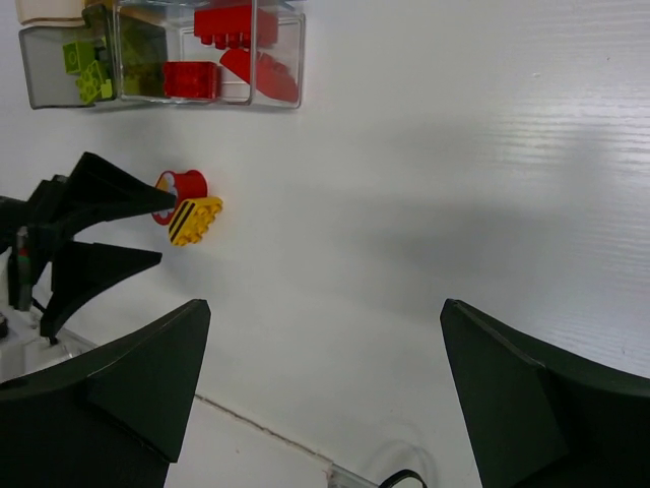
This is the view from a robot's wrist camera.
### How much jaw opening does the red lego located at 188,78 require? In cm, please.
3.0cm.

